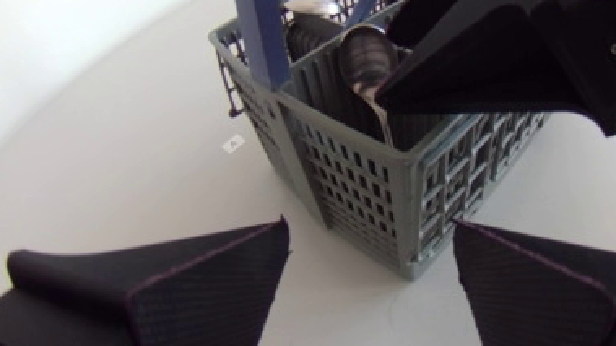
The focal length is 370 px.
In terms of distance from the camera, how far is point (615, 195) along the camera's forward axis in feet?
0.626

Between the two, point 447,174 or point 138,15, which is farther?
point 138,15

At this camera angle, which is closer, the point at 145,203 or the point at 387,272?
the point at 387,272

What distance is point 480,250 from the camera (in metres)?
0.082

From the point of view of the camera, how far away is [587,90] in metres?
0.064

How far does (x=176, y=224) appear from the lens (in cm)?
27.1

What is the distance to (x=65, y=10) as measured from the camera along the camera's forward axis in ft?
1.456

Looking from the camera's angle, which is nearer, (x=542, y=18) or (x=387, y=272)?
(x=542, y=18)

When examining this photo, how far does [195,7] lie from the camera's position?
54.9cm

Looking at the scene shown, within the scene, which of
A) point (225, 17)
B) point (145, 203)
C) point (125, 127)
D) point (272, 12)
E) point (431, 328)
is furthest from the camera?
point (225, 17)

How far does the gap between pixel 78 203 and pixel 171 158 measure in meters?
0.113

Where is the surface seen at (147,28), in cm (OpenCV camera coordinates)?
(-28.0, -23.1, 54.5)

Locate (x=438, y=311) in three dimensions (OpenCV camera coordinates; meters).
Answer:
(0.070, 0.079, 0.188)

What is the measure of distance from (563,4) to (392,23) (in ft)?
0.333

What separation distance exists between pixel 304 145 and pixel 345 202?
0.035 meters

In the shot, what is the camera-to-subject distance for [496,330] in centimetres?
7.3

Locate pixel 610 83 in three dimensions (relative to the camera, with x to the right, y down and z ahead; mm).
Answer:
(65, -18, 59)

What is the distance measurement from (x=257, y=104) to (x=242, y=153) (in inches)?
4.98

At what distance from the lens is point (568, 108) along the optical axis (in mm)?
82

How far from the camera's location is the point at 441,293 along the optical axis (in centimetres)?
19.4

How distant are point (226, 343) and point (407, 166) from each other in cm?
7.7

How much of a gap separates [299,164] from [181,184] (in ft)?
0.515

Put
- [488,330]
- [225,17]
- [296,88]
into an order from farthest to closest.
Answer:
[225,17]
[296,88]
[488,330]
